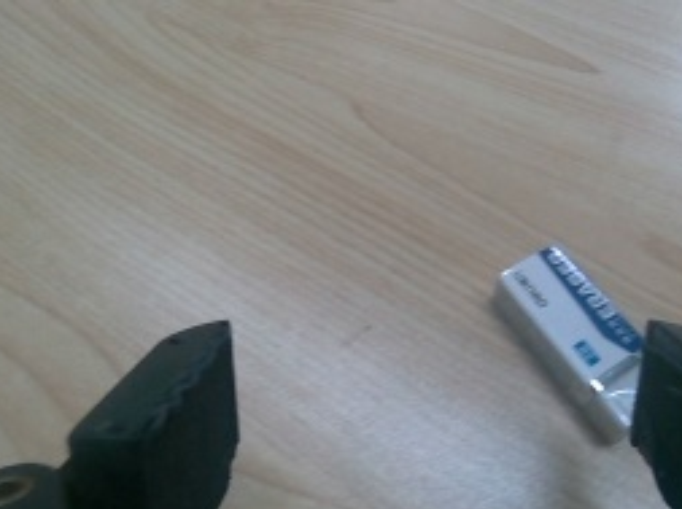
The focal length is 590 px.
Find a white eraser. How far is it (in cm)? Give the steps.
Position in the image: (562, 316)
Endpoints: (547, 368), (617, 308)
Span in pixels = √((617 − 547)² + (368 − 308)²) = 92 px
Physical span ≈ 2.0 cm
Depth = focal length × physical span / span in pixels = 590 × 2.0 / 92 = 12.8 cm
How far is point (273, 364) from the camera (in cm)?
13.6
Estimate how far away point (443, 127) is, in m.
0.17
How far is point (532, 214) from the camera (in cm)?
15.3
